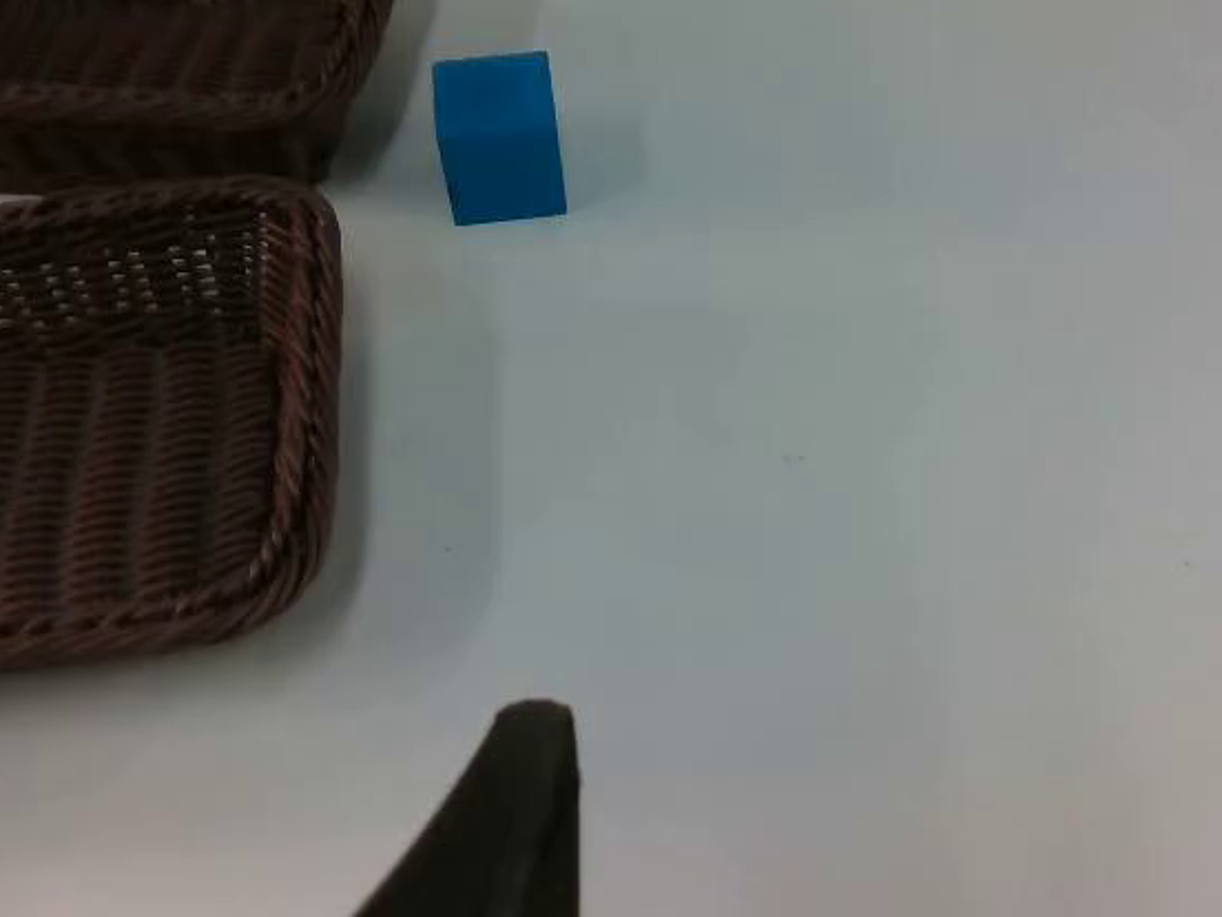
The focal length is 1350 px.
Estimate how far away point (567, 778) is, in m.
0.097
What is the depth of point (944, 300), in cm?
53.3
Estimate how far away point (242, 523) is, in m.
0.463
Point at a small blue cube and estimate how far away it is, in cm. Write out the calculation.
Pixel: (494, 107)
Edges: (489, 58), (507, 219)
Size in the image = sqrt((507 - 489)^2 + (219 - 58)^2) = 162 px
Physical size: about 6.6 cm
Depth = focal length * physical size / size in the image = 1350 * 6.6 / 162 = 55.0 cm
